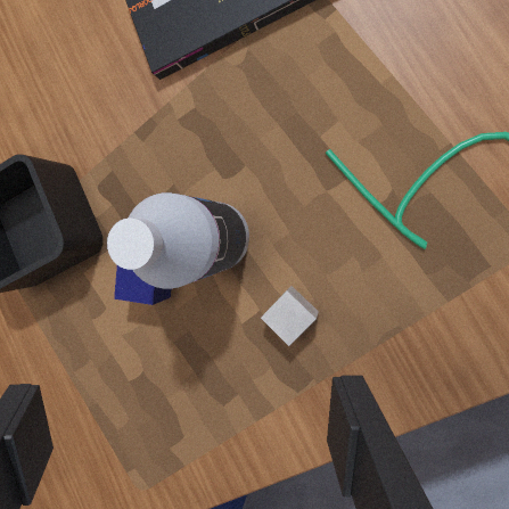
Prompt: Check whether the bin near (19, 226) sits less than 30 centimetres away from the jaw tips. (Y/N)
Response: N

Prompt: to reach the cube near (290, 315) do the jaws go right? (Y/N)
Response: Y

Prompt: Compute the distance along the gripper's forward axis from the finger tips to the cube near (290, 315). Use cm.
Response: around 21.9 centimetres

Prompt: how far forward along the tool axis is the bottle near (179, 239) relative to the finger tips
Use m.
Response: around 0.160 metres

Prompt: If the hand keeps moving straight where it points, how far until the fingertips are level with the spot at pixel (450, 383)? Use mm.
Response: around 194 millimetres

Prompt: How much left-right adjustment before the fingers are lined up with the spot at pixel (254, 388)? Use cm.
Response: 4.5 centimetres to the right

